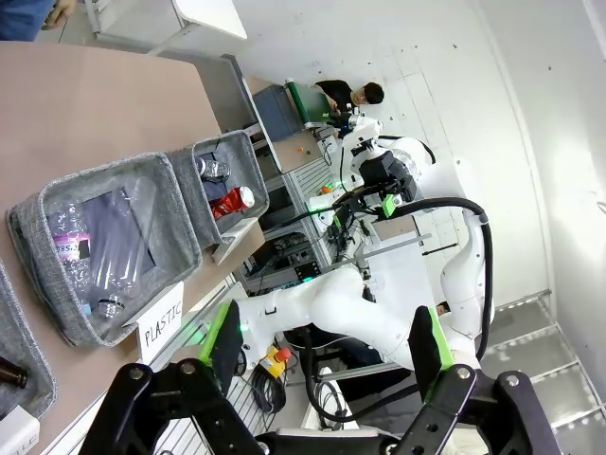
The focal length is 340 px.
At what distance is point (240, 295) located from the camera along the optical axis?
41.26 inches

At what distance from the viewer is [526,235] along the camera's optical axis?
3.017m

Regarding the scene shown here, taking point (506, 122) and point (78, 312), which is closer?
point (78, 312)

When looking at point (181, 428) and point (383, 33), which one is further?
point (383, 33)

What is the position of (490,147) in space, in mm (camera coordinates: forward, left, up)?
(2832, -1753, 800)

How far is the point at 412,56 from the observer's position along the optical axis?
2698mm

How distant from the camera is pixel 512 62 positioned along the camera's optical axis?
247.5cm

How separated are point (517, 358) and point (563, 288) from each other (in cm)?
86.6

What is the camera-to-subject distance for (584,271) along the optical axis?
222.9 cm

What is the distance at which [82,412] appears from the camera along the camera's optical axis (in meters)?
0.371

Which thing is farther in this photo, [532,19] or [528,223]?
[528,223]

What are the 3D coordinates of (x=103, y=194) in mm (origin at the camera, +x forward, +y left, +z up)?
(517, 340, 65)

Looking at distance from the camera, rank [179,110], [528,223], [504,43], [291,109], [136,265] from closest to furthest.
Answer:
[136,265] → [179,110] → [291,109] → [504,43] → [528,223]

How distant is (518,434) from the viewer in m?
0.070

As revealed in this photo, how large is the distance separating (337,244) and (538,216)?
2359 mm

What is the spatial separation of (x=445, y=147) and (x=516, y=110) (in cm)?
82.0

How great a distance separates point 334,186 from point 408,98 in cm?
131.2

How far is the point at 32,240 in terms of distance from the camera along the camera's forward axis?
12.84 inches

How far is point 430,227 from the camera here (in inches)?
120.79

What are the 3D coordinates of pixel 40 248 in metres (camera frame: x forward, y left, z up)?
(0.326, 0.315, -0.019)

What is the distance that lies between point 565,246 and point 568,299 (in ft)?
1.755

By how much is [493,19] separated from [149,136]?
129.48 inches

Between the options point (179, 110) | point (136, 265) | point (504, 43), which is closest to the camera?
point (136, 265)
